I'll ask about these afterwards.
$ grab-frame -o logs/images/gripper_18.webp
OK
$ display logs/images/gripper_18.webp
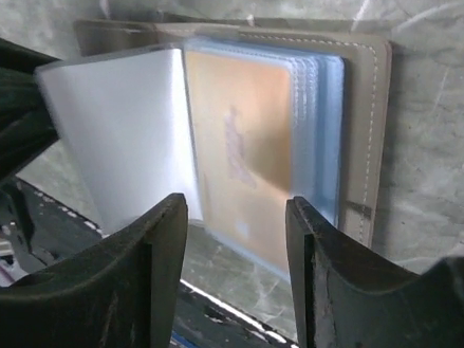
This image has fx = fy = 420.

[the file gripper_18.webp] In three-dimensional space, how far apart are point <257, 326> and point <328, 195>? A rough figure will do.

Roughly 5 in

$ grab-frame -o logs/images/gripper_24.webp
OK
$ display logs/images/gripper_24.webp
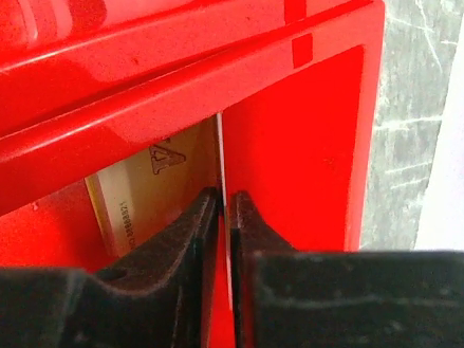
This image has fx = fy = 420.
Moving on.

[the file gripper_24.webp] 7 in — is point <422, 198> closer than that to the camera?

No

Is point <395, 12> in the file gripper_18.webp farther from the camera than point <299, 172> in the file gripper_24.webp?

No

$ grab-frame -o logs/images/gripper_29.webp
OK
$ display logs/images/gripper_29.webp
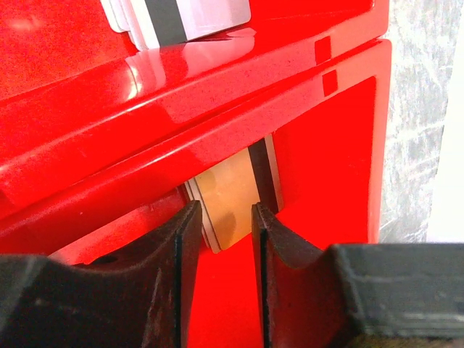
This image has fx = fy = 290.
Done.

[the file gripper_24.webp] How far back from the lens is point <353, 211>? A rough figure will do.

Roughly 6 in

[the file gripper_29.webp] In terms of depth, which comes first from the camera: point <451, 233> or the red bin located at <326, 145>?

The red bin located at <326, 145>

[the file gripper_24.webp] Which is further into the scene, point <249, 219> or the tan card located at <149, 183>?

The tan card located at <149, 183>

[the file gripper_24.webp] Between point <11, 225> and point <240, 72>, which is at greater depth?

Point <11, 225>

